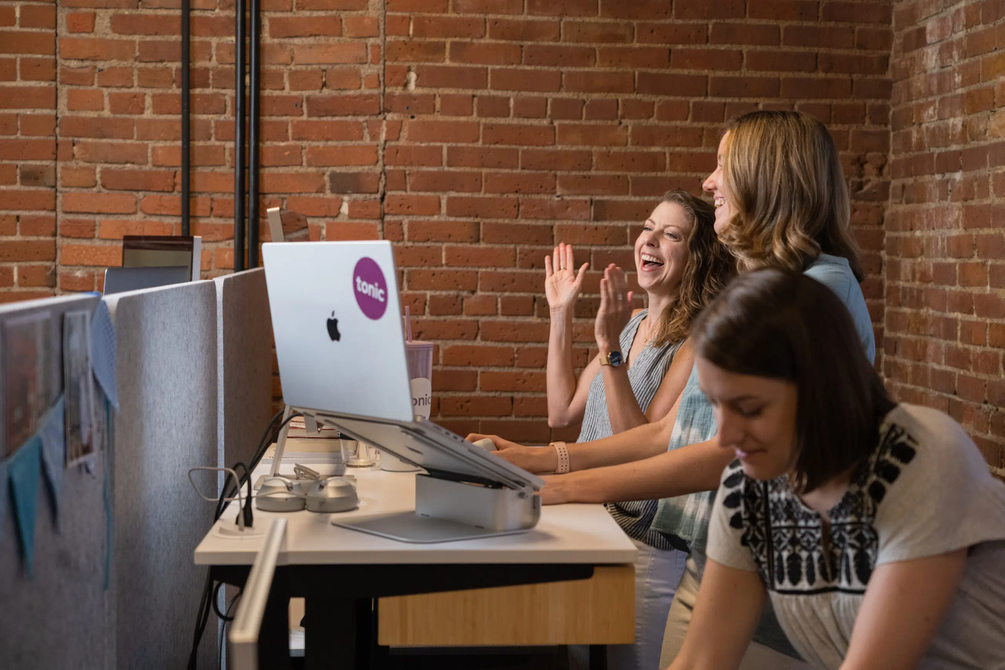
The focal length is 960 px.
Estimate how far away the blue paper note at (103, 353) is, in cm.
126.2
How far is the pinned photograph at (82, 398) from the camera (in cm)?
117.8
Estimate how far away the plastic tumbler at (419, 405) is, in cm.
211.1
